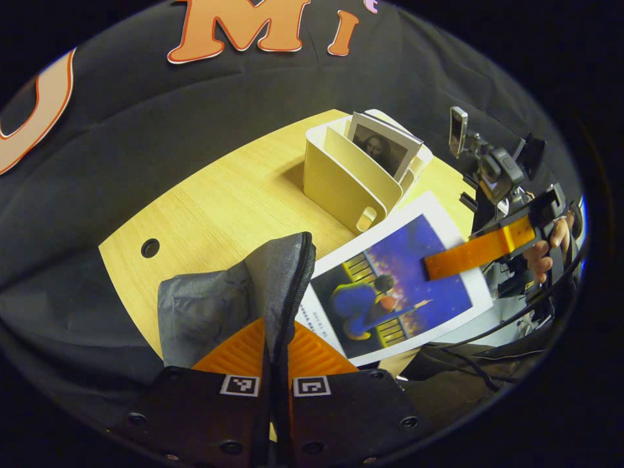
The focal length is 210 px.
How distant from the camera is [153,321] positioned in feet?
1.012

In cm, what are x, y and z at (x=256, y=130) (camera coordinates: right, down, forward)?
(-16.5, -38.7, 58.7)

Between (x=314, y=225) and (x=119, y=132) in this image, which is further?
(x=314, y=225)

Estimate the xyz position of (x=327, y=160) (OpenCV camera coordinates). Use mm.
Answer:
(35, -164, 387)

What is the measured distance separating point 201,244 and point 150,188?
0.245 meters

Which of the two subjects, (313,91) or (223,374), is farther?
(313,91)

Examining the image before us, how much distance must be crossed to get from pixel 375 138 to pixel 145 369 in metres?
0.999

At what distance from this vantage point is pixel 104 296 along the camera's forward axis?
0.416m

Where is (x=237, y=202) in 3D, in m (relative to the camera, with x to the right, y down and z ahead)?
(-0.186, -0.093, 0.496)

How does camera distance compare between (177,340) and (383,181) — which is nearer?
(177,340)

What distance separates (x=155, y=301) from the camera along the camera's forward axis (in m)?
0.333

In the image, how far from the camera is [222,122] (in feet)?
1.450

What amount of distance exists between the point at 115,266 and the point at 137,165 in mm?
309

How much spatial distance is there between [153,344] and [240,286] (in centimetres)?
25.9

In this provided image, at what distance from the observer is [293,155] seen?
61.3 centimetres

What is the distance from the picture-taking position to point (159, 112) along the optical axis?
271 millimetres

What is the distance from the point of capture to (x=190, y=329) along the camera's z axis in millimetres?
286

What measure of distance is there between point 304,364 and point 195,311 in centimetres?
31.5

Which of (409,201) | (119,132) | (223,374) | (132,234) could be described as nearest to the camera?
(223,374)

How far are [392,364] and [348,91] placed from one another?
1022 millimetres

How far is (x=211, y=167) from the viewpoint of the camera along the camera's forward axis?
55.0 centimetres

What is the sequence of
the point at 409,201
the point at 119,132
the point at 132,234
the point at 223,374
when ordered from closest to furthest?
1. the point at 223,374
2. the point at 119,132
3. the point at 132,234
4. the point at 409,201

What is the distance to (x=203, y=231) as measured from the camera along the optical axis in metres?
0.440
